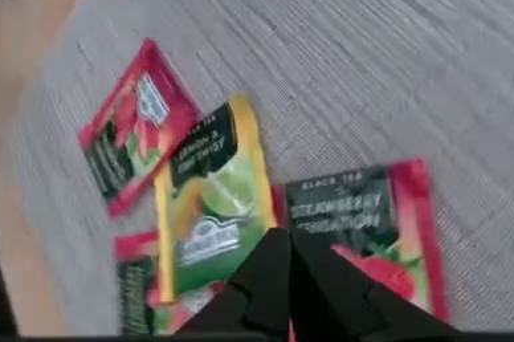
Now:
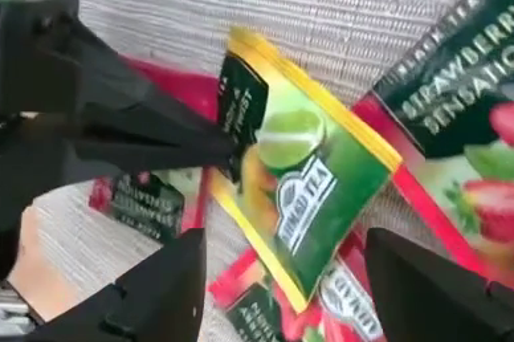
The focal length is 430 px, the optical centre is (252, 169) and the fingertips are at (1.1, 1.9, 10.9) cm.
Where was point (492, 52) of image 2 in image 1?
[352, 211]
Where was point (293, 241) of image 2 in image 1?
[188, 257]
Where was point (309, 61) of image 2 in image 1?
[265, 142]
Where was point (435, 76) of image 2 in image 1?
[318, 202]
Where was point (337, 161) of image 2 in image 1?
[247, 233]
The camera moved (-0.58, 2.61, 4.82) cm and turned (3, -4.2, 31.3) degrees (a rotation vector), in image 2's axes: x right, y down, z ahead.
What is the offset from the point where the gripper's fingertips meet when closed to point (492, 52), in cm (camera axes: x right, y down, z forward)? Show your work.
Match in image 1: (352, 211)
Lens distortion: small
Without the rotation = (352, 211) rotated by (-3, 4.2, -31.3) degrees = (398, 166)
Shift in y = 166 - 52 = 114 px
Pixels from centre = 166 - 169 = -3 px
Depth = (focal length * move down - pixels from centre * move ahead) / shift = (430 * 2.61 - (-3) * 4.82) / 114 = (1122.3 - (-14.46)) / 114 = 1136.76 / 114 = 10.0 cm
Right of the camera = (x - centre x) * depth / focal length = (492 - 252) * 10.0 / 430 = 5.6 cm
Down from the camera = (y - centre y) * depth / focal length = (52 - 169) * 10.0 / 430 = -2.7 cm
From the fingertips = (right, down, depth) - fingertips = (5.6, -2.7, 10.0) - (1.1, 1.9, 10.9) = (4.5, -4.6, -0.9) cm
If I closed now, would that point be between the fingertips? no
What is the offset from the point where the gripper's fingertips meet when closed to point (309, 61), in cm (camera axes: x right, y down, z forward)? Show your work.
Match in image 1: (265, 142)
Lens distortion: small
Without the rotation = (265, 142) rotated by (-3, 4.2, -31.3) degrees = (285, 152)
Shift in y = 152 - 61 = 91 px
Pixels from centre = 152 - 169 = -17 px
Depth = (focal length * move down - pixels from centre * move ahead) / shift = (430 * 2.61 - (-17) * 4.82) / 91 = (1122.3 - (-81.94)) / 91 = 1204.24 / 91 = 13.2 cm
Right of the camera = (x - centre x) * depth / focal length = (309 - 252) * 13.2 / 430 = 1.7 cm
Down from the camera = (y - centre y) * depth / focal length = (61 - 169) * 13.2 / 430 = -3.3 cm
From the fingertips = (right, down, depth) - fingertips = (1.7, -3.3, 13.2) - (1.1, 1.9, 10.9) = (0.6, -5.2, 2.3) cm
If I closed now, would that point be between the fingertips? no
